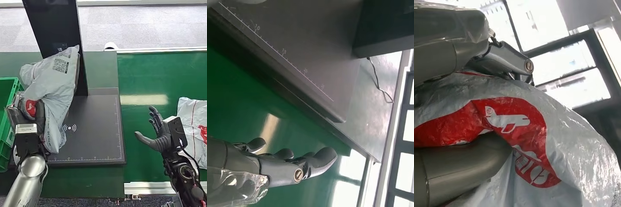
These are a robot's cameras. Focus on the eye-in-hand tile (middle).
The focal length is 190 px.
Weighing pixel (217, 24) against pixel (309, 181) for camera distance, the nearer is pixel (217, 24).
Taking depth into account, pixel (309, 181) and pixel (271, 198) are 10 cm apart.
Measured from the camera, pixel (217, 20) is 18 cm away.
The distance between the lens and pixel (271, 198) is 32 cm.
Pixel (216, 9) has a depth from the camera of 18 cm.
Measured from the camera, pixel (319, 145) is 41 cm away.
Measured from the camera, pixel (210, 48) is 23 cm away.
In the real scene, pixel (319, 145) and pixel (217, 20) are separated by 31 cm, point to point.
